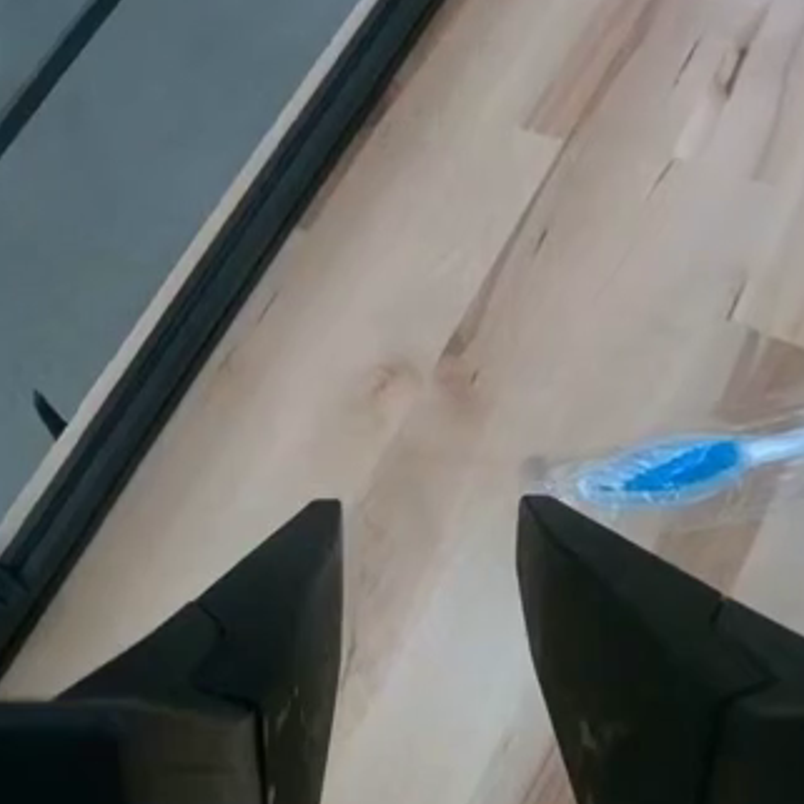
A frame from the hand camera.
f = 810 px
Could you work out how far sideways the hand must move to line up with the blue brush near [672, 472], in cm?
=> Right 4.7 cm.
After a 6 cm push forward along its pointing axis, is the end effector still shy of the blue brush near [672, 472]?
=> No.
